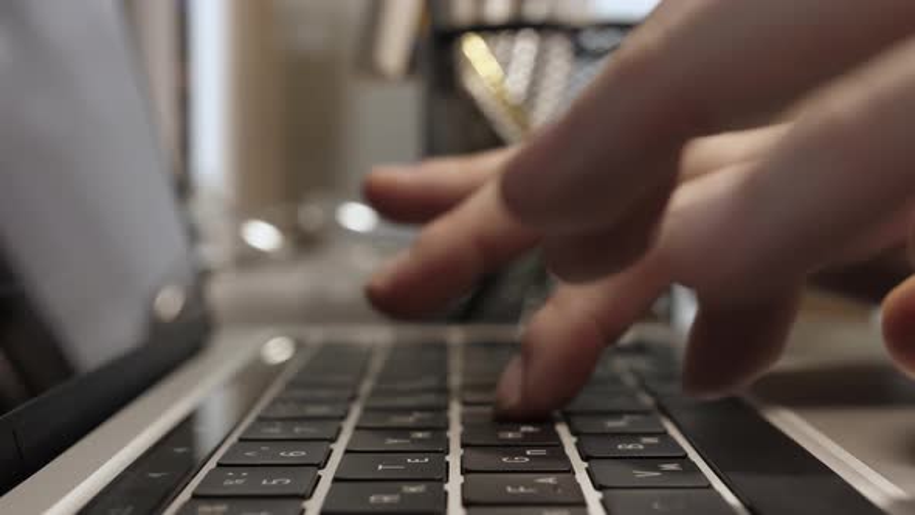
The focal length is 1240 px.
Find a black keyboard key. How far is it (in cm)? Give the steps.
Location: (258, 481)
Edges: (197, 486), (317, 480)
Apparent span = sqrt((317 - 197)**2 + (486 - 480)**2) = 120 px
Real span ~ 1.6 cm
Depth = focal length * real span / apparent span = 1240 * 1.6 / 120 = 16.5 cm
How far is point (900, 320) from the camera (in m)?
0.173
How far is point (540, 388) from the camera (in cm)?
19.6
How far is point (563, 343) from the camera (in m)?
0.199
